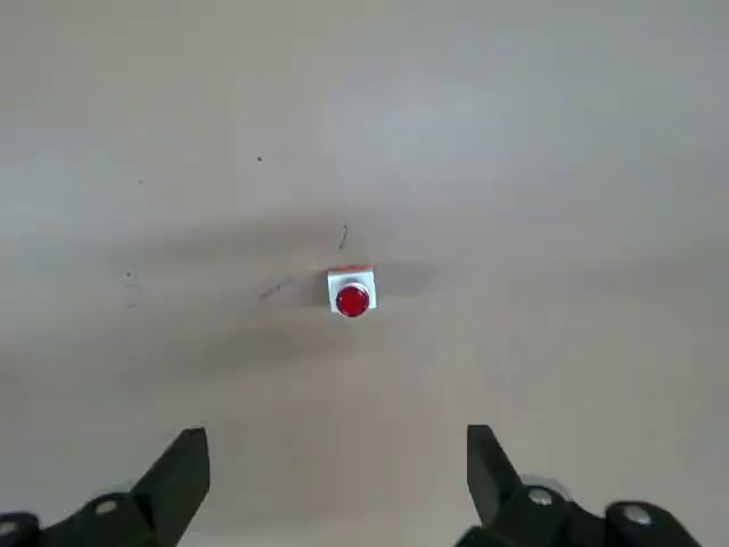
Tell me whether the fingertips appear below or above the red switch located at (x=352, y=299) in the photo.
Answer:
below
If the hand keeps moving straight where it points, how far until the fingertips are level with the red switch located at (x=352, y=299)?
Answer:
roughly 175 millimeters
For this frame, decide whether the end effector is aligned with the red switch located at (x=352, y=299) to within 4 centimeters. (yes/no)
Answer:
yes
